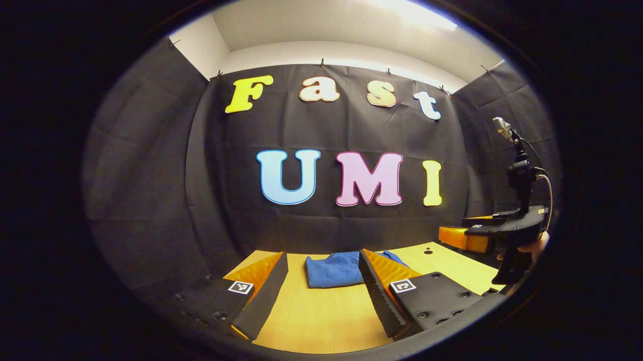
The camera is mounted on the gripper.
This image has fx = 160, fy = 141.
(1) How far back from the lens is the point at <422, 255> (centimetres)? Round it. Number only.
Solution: 65
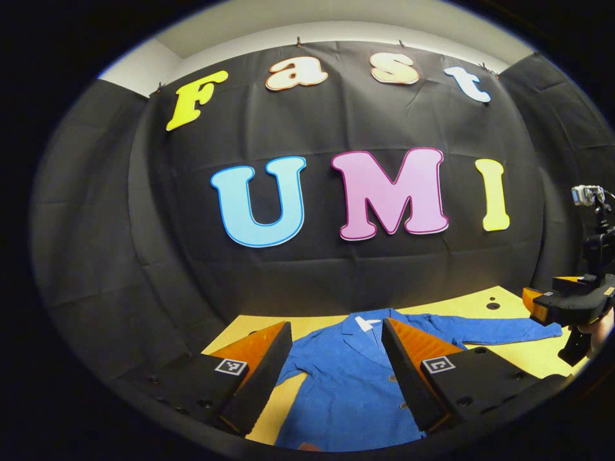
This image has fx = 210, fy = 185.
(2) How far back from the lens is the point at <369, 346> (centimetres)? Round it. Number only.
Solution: 44
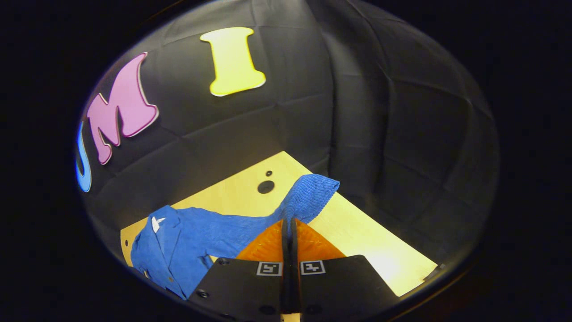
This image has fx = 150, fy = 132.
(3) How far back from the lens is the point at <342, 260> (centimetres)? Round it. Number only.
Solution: 6
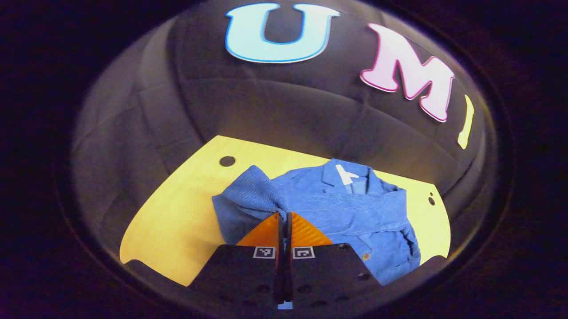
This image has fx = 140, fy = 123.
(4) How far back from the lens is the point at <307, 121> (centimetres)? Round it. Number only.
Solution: 40
